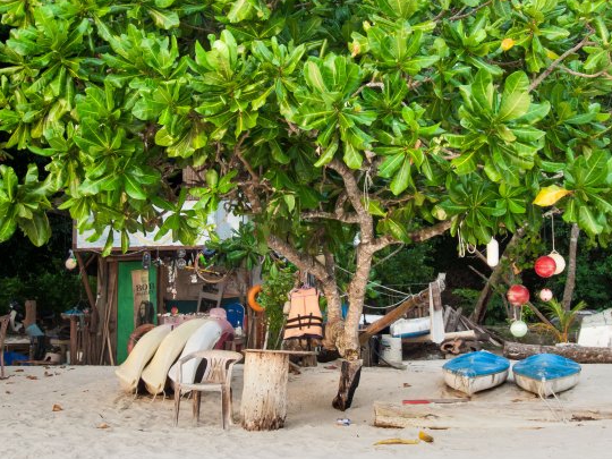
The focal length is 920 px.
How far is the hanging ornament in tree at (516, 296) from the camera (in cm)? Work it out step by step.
Edges: (506, 294), (529, 294)
True span ≈ 29.6 cm
Span in the image = 529 - 506 = 23 px
Distance = focal length · true span / span in the image = 920 · 29.6 / 23 = 1184.0 cm
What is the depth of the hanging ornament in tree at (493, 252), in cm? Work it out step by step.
Edges: (492, 237), (493, 268)
True span ≈ 32.8 cm
Span in the image = √((493 - 492)² + (268 - 237)²) = 31 px
Distance = focal length · true span / span in the image = 920 · 32.8 / 31 = 973.4 cm
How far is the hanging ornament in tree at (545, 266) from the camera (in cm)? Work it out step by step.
Edges: (545, 255), (545, 278)
True span ≈ 25.5 cm
Span in the image = 278 - 255 = 23 px
Distance = focal length · true span / span in the image = 920 · 25.5 / 23 = 1020.0 cm
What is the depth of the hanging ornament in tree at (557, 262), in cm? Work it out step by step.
Edges: (554, 249), (561, 273)
True span ≈ 27.1 cm
Span in the image = √((561 - 554)² + (273 - 249)²) = 25 px
Distance = focal length · true span / span in the image = 920 · 27.1 / 25 = 997.3 cm
